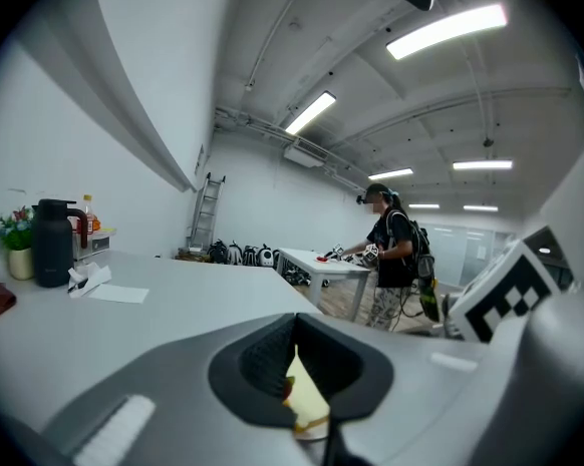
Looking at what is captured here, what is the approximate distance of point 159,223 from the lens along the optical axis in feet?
4.420

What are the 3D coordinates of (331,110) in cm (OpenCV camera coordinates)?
(74.9, -233.2, 239.5)

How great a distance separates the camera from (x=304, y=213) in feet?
13.561

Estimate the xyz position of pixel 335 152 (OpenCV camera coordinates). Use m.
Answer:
(1.295, -2.400, 4.145)

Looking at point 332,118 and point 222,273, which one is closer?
point 222,273

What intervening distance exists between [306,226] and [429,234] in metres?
5.091

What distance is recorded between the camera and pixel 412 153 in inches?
124.85

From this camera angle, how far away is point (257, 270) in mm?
742

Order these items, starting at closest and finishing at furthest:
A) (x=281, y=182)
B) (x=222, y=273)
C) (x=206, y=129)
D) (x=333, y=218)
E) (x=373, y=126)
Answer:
(x=222, y=273) → (x=206, y=129) → (x=373, y=126) → (x=281, y=182) → (x=333, y=218)

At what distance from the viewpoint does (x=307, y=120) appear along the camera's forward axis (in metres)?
2.116

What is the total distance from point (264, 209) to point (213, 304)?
333.9cm

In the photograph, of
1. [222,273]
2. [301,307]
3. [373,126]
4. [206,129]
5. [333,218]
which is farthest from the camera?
[333,218]

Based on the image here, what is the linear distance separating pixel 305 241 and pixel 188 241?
2905 millimetres

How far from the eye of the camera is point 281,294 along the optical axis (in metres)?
0.522

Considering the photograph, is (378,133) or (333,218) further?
(333,218)

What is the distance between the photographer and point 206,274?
0.538m

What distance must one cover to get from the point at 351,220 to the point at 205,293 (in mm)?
5229

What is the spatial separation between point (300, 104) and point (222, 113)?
1469 mm

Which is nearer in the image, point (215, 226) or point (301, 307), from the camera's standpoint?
point (301, 307)

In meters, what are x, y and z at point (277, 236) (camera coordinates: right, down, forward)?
(-0.365, 0.075, 3.785)

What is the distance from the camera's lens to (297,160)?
3.690m

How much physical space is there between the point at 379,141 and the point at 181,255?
191.30 inches

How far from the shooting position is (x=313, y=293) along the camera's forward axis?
97.9 centimetres
